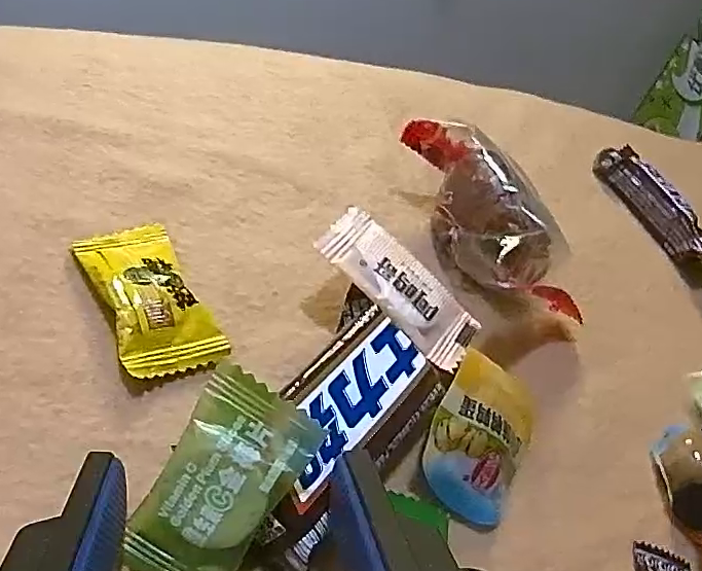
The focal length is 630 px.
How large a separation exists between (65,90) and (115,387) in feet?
0.392

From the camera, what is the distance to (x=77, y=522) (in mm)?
89

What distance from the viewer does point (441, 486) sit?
5.66 inches

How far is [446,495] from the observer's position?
144 mm

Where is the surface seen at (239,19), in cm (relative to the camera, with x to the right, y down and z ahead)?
(-11.2, -29.2, 64.1)

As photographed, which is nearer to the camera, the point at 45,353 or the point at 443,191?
the point at 45,353

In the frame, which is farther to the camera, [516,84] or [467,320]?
[516,84]

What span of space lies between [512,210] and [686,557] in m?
0.123

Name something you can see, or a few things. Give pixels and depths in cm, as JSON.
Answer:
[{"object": "blue-and-white chocolate bar", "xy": [359, 404], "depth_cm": 13.6}, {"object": "white bar", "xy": [396, 280], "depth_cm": 16.7}, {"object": "green candy packet", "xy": [220, 496], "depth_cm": 11.1}, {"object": "yellow candy", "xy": [148, 304], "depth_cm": 14.4}, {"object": "yellow jelly cup", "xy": [477, 435], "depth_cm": 14.6}]

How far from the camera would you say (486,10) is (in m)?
0.721

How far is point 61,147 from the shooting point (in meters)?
0.177

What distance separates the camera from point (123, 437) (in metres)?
0.127

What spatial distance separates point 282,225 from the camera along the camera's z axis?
0.621 feet

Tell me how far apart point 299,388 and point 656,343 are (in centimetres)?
16.4

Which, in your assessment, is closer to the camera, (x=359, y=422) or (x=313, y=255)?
(x=359, y=422)

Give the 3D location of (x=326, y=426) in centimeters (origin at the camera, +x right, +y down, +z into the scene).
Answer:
(-0.5, 2.9, 12.9)

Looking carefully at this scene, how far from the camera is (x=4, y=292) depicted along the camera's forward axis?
0.138m

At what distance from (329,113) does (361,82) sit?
0.128 feet
